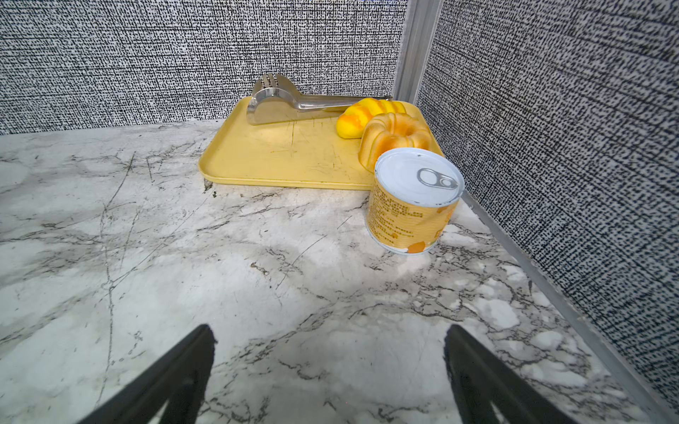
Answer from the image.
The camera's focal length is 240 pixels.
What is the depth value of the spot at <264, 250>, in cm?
21.9
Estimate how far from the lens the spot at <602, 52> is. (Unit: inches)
8.1
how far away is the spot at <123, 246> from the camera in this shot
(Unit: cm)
21.7
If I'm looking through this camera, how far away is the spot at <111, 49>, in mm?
339
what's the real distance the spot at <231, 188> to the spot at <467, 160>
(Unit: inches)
13.2
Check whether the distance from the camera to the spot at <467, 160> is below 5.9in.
No.
